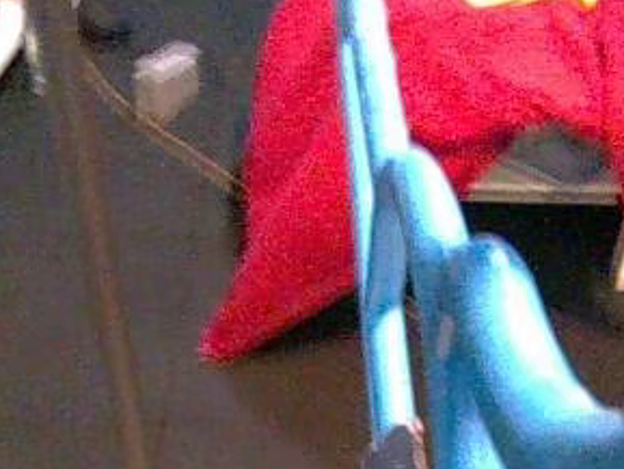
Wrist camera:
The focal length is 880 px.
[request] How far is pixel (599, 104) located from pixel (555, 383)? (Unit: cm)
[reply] 115.4
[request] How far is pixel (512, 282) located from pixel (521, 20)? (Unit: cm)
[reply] 121.6
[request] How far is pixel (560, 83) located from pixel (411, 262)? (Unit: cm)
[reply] 113.7
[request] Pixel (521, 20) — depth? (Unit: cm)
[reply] 121.4
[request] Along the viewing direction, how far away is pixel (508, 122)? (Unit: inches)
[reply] 44.5
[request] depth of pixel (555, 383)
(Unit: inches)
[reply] 2.5
